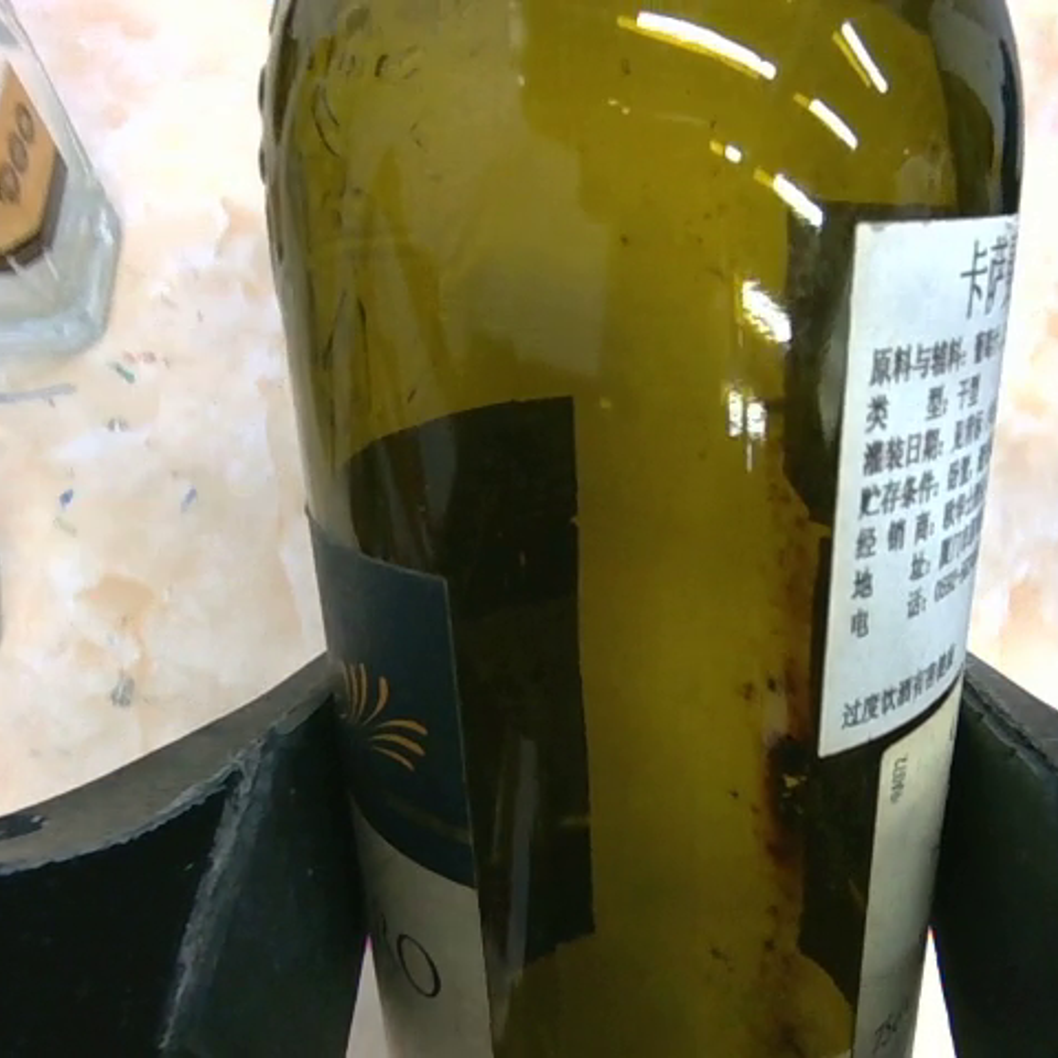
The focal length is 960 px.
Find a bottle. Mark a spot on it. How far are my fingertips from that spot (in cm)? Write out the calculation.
Where the fingertips would meet: pixel (652, 653), depth ≈ 14.9 cm
Bottle: pixel (640, 221), depth ≈ 6.7 cm
Ahead = object depth - fingertip depth = 6.7 - 14.9 = -8.2 cm
Right of the fingertips ≈ -0.1 cm
Down from the fingertips ≈ -4.1 cm
Total distance = √(ahead² + right² + down²) = √((-8.2)² + (-0.1)² + (-4.1)²) = 9.2 cm
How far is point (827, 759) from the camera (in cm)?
8.4
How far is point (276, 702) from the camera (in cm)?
11.3
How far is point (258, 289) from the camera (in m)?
0.31
